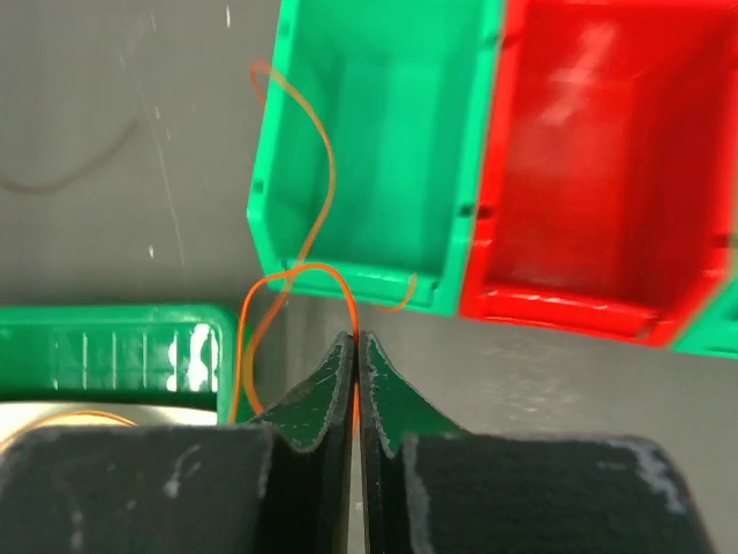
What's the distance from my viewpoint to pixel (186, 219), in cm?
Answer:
33.6
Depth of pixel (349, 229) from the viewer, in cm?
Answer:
31.5
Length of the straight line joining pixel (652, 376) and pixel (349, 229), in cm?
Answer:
21.8
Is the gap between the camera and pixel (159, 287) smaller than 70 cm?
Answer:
yes
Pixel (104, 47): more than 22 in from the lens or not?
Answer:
no
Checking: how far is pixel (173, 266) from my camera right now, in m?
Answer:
0.336
